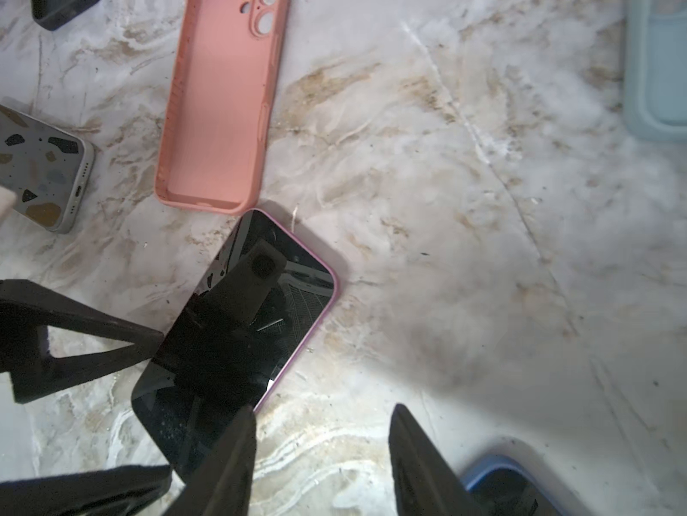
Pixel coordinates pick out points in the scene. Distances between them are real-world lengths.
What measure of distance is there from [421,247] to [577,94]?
9.3 cm

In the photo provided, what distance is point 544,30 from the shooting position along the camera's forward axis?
5.62 inches

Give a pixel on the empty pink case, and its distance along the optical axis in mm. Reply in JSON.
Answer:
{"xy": [221, 112], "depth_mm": 183}

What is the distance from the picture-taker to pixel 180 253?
0.600 feet

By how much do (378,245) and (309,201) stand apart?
0.151 ft

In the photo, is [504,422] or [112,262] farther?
[112,262]

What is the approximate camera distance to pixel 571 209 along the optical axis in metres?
0.14

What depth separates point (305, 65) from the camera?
0.17 m

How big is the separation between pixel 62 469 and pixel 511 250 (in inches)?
12.56

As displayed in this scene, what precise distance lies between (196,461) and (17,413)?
0.18 m

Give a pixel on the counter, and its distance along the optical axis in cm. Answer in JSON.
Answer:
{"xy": [452, 268], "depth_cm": 14.4}

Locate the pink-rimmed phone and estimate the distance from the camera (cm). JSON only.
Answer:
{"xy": [274, 309], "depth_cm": 15.8}

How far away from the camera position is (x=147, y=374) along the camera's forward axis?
177 millimetres

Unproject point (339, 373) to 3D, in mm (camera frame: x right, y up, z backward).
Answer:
(-3, -57, -153)

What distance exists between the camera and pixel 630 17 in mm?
134

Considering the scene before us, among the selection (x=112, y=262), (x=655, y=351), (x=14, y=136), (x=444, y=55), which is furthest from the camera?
(x=14, y=136)

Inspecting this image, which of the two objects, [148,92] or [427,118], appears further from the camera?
[148,92]

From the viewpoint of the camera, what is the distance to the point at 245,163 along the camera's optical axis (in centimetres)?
17.6

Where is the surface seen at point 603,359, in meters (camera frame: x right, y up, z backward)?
(0.108, -0.039, -0.129)

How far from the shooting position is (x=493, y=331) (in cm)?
13.8
